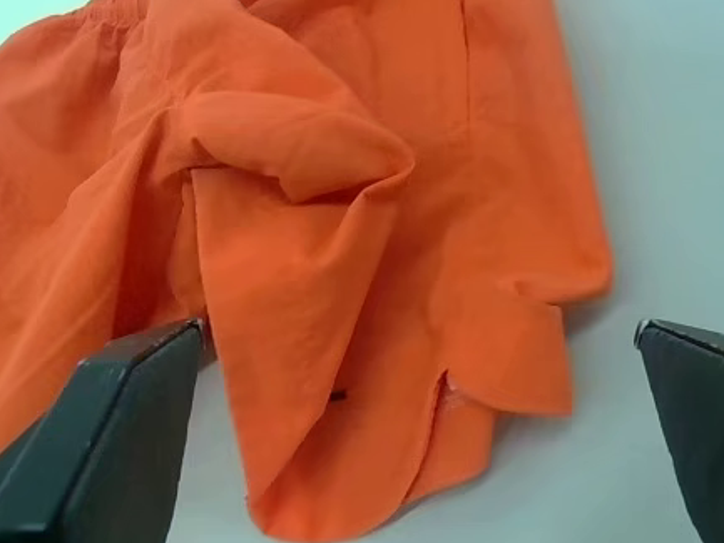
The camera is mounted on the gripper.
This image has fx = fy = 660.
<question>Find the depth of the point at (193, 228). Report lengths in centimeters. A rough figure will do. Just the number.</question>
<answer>23</answer>
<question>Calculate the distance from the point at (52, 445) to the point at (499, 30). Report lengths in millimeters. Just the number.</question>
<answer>239</answer>
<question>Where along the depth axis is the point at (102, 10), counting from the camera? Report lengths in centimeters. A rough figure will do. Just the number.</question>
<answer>38</answer>
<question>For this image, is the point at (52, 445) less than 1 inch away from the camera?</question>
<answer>no</answer>
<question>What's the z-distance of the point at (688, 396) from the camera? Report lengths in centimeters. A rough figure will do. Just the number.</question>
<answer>9</answer>
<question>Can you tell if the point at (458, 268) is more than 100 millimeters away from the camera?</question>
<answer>yes</answer>
